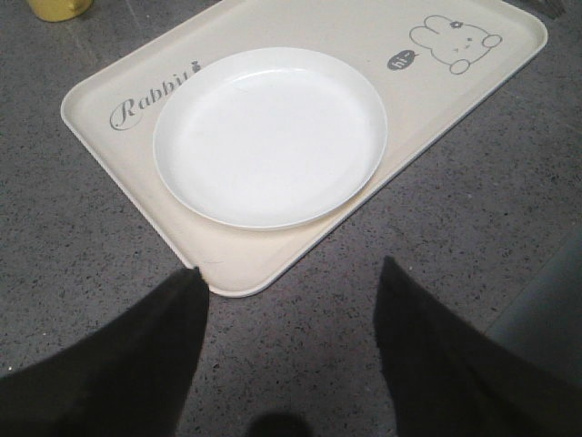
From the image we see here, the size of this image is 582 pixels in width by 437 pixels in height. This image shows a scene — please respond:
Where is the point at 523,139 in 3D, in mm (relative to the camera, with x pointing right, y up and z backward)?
(180, 46, -350)

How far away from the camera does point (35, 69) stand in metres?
0.447

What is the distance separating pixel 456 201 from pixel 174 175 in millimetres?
213

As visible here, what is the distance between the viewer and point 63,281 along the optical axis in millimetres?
317

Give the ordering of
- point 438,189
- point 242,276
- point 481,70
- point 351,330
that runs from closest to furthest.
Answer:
point 351,330 → point 242,276 → point 438,189 → point 481,70

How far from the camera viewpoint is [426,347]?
0.089 meters

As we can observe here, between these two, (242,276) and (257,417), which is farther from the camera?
(242,276)

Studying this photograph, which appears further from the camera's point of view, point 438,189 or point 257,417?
point 438,189

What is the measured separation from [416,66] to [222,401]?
0.314 metres

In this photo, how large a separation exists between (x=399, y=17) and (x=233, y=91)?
7.17 inches

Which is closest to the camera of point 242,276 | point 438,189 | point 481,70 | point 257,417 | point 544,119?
point 257,417

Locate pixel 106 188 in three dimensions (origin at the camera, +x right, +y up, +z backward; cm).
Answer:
(-14.8, 0.7, -35.8)

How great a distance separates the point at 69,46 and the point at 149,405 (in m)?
0.470

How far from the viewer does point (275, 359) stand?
0.277m

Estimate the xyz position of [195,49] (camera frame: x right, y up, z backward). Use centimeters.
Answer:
(-9.5, 14.6, -44.1)

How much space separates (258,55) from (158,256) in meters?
0.198

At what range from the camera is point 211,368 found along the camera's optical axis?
0.277m

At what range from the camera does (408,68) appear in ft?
1.313

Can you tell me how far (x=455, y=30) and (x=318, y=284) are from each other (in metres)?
0.282

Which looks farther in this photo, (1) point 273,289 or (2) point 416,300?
(1) point 273,289

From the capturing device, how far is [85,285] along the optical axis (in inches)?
12.37

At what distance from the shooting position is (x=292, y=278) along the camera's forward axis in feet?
0.998

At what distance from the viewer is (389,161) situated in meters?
0.346
